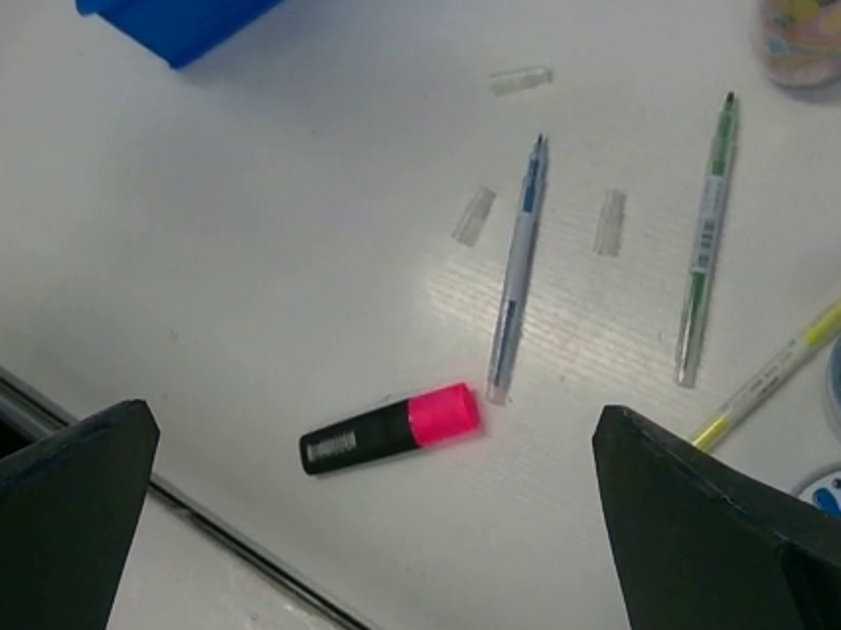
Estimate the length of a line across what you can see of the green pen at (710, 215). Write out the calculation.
Actual size: about 14.5 cm
Edge pixels: (681, 386), (732, 94)
Size in the image = sqrt((732 - 681)^2 + (386 - 94)^2) = 296 px
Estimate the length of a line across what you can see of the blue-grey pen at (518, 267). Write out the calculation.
Actual size: about 14.7 cm
Edge pixels: (495, 403), (542, 135)
Size in the image = sqrt((542 - 495)^2 + (403 - 135)^2) = 272 px
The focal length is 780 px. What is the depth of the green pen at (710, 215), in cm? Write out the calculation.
Distance = focal length * actual size / size in the image = 780 * 14.5 / 296 = 38.2 cm
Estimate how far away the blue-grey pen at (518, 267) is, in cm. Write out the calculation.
Distance = focal length * actual size / size in the image = 780 * 14.7 / 272 = 42.2 cm
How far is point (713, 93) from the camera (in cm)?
38.2
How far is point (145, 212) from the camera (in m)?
0.543
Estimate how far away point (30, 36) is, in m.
0.646
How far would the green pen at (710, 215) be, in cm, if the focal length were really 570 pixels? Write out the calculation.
Distance = focal length * actual size / size in the image = 570 * 14.5 / 296 = 27.9 cm
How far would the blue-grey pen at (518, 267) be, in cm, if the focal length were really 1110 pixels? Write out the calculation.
Distance = focal length * actual size / size in the image = 1110 * 14.7 / 272 = 60.0 cm
